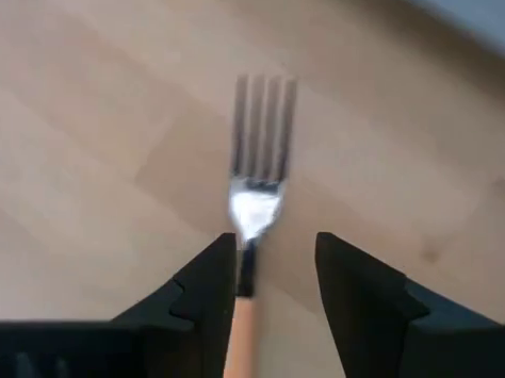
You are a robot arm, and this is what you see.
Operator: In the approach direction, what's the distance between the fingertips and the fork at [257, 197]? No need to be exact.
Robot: 4 cm
